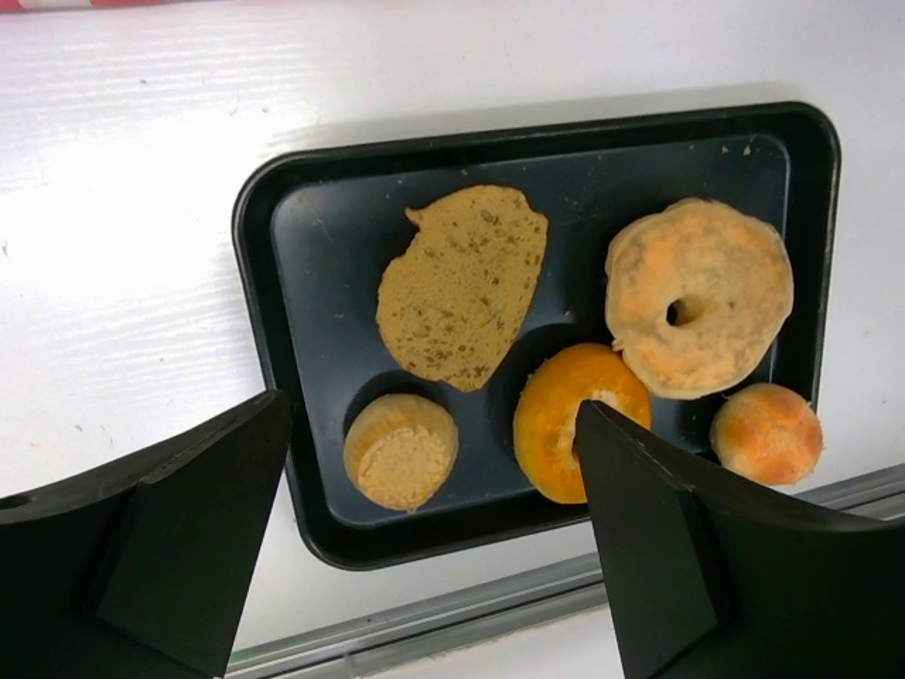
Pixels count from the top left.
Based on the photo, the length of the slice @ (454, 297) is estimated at 0.107 m.
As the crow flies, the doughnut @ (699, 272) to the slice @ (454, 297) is 0.133 m.
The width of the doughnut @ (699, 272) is 0.102 m.
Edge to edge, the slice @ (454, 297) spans 0.075 m.
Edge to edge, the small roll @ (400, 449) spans 0.060 m.
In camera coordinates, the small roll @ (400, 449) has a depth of 0.298 m.
